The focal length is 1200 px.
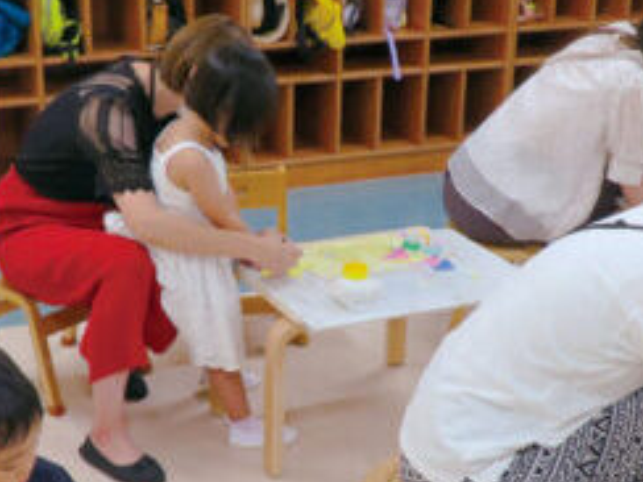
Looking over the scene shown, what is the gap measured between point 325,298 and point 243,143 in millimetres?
400

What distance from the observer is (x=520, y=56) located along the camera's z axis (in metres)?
5.52

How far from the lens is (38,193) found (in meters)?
3.02

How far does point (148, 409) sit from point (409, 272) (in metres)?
0.78

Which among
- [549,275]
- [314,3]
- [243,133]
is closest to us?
[549,275]

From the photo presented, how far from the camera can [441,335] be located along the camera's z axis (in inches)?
142

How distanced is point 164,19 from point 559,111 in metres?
1.85

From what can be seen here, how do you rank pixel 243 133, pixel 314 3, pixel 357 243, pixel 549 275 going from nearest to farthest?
pixel 549 275 < pixel 243 133 < pixel 357 243 < pixel 314 3

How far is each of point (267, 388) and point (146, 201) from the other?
20.3 inches

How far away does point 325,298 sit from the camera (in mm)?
2769

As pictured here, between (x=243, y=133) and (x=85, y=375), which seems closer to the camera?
(x=243, y=133)

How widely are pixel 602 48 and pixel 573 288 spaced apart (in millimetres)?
1537

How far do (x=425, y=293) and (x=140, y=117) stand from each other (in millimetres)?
795

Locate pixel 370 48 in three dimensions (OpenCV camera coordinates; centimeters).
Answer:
(20, -81, 523)

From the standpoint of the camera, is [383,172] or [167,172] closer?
[167,172]

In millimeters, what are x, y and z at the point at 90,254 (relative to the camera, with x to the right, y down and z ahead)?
(-547, 31, 2821)

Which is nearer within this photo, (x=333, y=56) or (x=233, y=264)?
(x=233, y=264)

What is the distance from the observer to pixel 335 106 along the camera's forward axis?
4955mm

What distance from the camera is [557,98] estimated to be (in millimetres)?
3295

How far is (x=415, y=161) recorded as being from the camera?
5.22m

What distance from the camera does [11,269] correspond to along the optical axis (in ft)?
9.59

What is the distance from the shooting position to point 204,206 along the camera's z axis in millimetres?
2810

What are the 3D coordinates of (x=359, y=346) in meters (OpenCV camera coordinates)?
(0.11, 0.31, 3.53)
